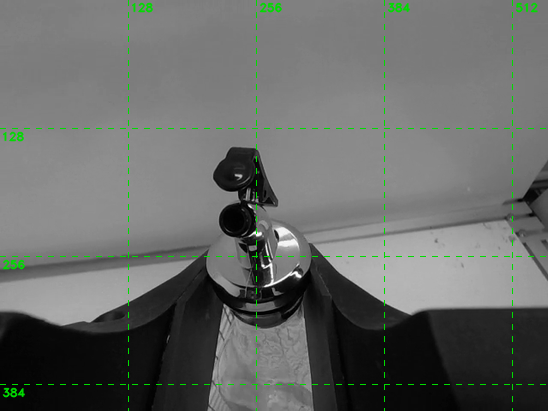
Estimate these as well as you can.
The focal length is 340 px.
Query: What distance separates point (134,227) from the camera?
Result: 45.9 cm
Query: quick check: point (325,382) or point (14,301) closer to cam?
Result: point (325,382)
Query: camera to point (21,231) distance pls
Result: 43.8 cm
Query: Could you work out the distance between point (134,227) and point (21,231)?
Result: 14.3 cm
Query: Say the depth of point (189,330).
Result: 8.4 cm
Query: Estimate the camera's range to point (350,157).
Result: 41.5 cm
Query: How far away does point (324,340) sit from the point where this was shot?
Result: 7.8 cm
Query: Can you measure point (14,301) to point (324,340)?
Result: 52.5 cm
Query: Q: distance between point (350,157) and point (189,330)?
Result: 36.2 cm
